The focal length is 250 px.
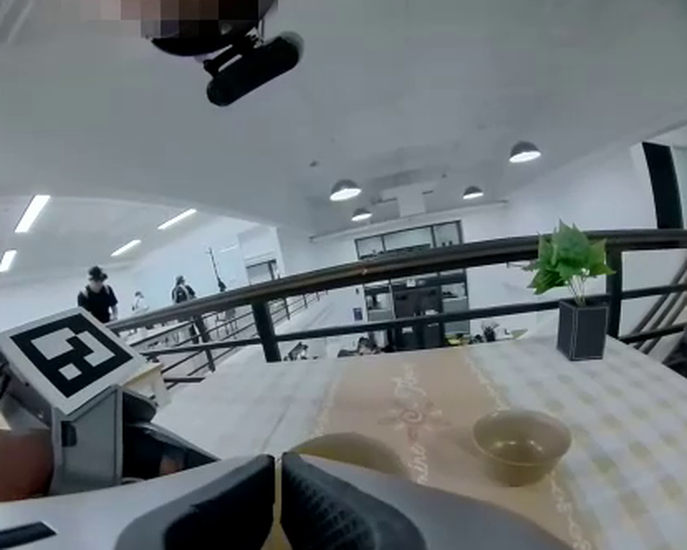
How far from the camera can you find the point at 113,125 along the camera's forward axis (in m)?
1.453

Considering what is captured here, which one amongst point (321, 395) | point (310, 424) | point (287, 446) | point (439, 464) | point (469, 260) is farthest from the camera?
point (469, 260)

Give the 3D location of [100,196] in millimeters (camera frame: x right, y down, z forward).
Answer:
(-2065, -844, 1575)

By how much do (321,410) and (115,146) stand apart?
8.581ft

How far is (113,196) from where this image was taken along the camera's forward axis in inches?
67.14

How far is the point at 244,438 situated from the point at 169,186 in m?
2.870

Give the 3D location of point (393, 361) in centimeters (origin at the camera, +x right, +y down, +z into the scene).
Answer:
(13.1, 21.4, 61.6)

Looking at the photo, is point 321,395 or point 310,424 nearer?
point 310,424

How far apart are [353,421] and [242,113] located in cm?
320.0

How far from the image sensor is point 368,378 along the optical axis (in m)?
0.541

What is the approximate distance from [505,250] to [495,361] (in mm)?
396

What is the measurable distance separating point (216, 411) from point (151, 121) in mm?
2628

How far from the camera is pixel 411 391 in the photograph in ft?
1.497

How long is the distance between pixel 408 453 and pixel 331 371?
33.3cm

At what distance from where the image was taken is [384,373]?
55.3 cm

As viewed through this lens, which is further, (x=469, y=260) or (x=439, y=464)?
(x=469, y=260)

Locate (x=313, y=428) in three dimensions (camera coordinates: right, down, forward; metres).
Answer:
(-0.041, 0.257, 0.370)

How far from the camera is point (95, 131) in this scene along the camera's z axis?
1331 mm

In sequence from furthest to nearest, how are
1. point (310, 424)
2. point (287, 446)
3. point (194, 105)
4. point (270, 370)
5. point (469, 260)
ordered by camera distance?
1. point (194, 105)
2. point (469, 260)
3. point (270, 370)
4. point (310, 424)
5. point (287, 446)

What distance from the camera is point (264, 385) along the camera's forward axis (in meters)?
0.568

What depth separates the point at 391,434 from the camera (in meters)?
0.336

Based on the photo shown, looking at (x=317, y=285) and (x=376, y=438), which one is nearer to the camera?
(x=376, y=438)

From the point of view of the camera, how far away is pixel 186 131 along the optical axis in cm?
215.2
